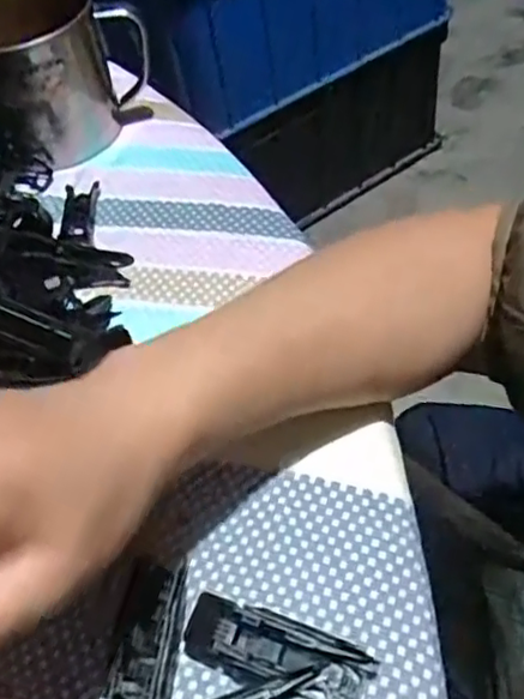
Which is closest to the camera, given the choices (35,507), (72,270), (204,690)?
(35,507)

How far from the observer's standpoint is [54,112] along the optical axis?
438mm

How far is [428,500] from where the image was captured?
20.74 inches

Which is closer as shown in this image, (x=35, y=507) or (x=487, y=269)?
(x=35, y=507)

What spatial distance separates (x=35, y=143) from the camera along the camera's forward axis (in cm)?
45.4

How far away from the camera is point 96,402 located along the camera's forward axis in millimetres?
239

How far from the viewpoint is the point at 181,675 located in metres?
0.27

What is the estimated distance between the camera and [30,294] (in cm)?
36.7

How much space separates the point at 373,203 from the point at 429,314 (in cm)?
137.4

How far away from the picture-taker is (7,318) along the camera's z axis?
33.5 cm

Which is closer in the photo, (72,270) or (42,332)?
(42,332)

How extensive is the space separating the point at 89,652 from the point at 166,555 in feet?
0.14

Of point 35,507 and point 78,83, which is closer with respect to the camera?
point 35,507

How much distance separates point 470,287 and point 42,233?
8.96 inches

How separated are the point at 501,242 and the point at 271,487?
5.87 inches

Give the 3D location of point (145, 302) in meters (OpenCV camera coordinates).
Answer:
(-0.062, -0.025, 0.383)

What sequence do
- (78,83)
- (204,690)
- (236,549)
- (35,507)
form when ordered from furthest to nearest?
(78,83)
(236,549)
(204,690)
(35,507)

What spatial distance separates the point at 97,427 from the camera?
0.23 metres

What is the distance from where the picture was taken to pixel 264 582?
28.6 centimetres

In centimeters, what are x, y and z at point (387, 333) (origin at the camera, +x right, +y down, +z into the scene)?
(5.3, -0.7, 30.6)

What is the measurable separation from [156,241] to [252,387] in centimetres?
17.0

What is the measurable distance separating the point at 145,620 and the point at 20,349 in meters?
0.13

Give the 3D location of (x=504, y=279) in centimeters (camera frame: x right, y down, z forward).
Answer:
(10.8, -3.1, 32.0)
